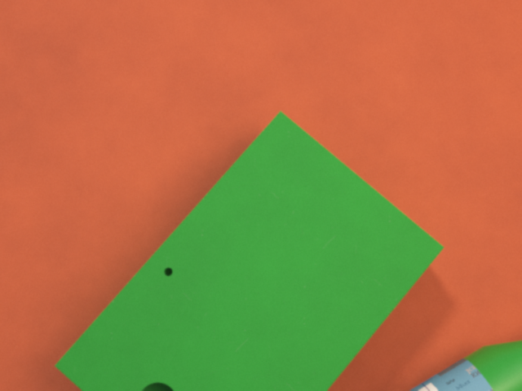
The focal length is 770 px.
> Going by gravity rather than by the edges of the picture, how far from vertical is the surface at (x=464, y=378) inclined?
Roughly 43 degrees
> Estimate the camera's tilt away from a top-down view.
Roughly 10 degrees
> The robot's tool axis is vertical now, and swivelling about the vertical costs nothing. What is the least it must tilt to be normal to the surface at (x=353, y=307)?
Roughly 0 degrees
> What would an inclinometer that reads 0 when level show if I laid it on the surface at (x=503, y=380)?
Roughly 16 degrees
